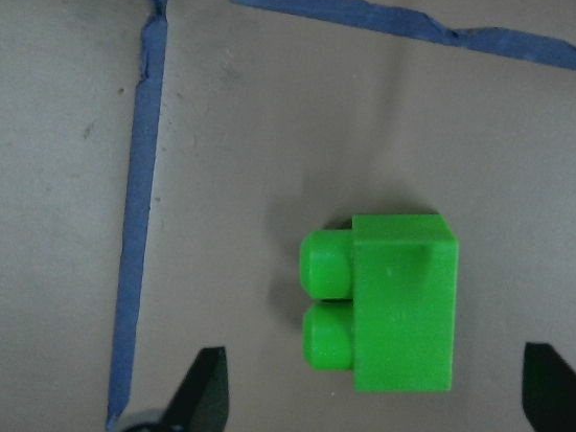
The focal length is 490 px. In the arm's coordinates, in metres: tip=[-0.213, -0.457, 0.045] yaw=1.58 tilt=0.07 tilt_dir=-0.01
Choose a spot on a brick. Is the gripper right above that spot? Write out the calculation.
Brick: at (402, 307)
Going straight down, the gripper lands at: (368, 326)
Gap right in the picture: about 0.013 m
Gap up in the picture: about 0.008 m
Picture right, in the arm's axes = (cos(yaw), sin(yaw)) = (cos(1.58), sin(1.58)) = (-0.009, 1.000)
Picture up, in the arm's axes = (-sin(yaw), cos(yaw)) = (-1.000, -0.009)
Move = gap right * picture right + gap up * picture up = 0.013 * (-0.009, 1.000) + 0.008 * (-1.000, -0.009) = (-0.008, 0.013) m
Goal = tip + move = (-0.213, -0.457) + (-0.008, 0.013) = (-0.221, -0.444) m
Distance to move = sqrt((-0.008)^2 + 0.013^2) = 0.015 m
Lined up (within 0.02 m)? 0.015 < 0.02, so yes
